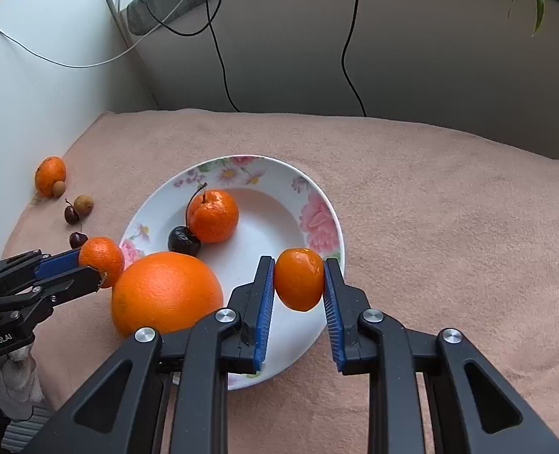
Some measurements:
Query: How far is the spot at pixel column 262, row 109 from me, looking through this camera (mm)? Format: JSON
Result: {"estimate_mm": 455}
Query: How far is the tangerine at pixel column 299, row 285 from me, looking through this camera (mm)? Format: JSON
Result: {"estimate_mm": 109}
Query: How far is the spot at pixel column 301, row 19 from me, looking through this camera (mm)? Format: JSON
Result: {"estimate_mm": 282}
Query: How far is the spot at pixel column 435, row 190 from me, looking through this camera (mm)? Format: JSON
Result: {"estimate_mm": 191}
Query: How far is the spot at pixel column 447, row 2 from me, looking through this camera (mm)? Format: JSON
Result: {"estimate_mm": 182}
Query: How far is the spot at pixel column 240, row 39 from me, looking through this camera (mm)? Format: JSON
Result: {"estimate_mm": 339}
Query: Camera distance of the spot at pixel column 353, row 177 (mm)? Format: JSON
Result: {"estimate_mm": 217}
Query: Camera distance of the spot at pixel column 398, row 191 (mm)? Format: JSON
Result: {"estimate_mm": 200}
